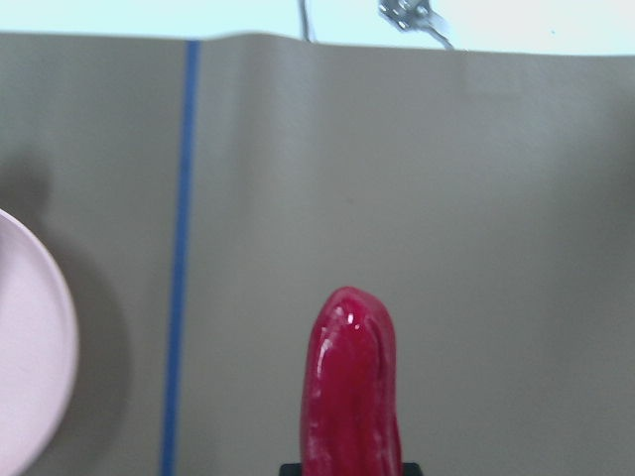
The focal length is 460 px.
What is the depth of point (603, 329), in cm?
32.8
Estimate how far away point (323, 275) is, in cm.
32.2
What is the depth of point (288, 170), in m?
0.330
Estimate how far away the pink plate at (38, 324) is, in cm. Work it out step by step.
Actual span ≈ 13.6 cm
Edge pixels: (39, 241), (39, 453)
Span in pixels = 453 - 241 = 212 px
Distance from the camera = focal length · actual span / span in pixels = 460 · 13.6 / 212 = 29.5 cm
